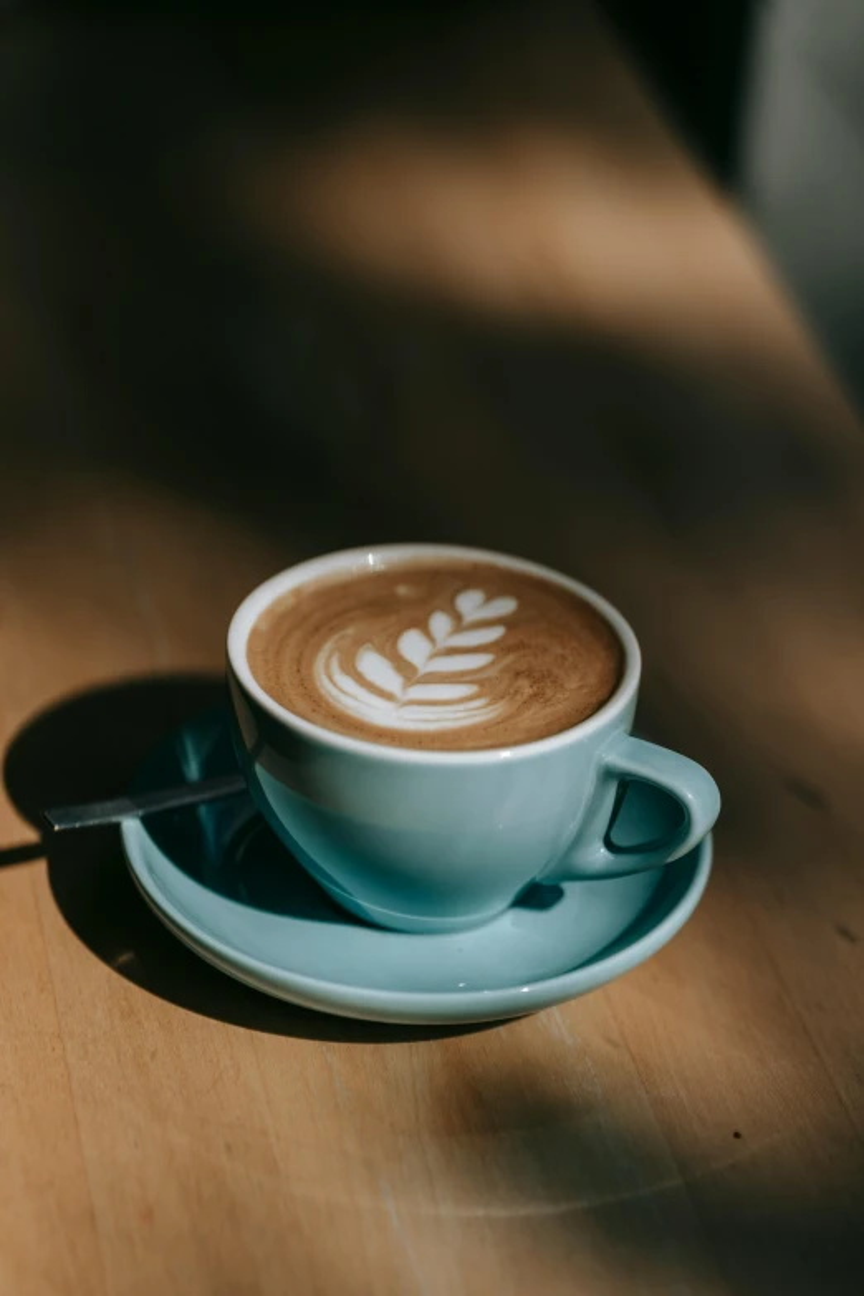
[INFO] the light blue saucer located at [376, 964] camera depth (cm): 54.7
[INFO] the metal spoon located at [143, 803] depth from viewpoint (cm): 56.6
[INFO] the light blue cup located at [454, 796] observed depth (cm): 52.0
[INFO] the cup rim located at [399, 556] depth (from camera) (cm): 60.4
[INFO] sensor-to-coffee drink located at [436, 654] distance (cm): 57.0
